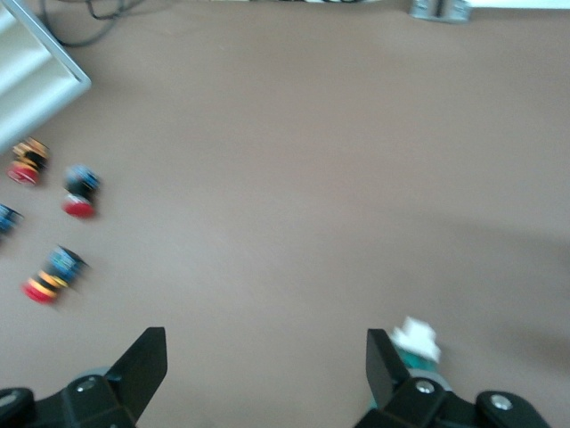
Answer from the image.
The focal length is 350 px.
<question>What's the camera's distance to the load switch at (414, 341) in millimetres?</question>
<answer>344</answer>
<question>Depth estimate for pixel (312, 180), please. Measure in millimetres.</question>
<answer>477</answer>
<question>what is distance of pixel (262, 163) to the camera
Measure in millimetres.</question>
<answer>506</answer>
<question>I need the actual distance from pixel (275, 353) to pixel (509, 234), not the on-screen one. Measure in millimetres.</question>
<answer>303</answer>
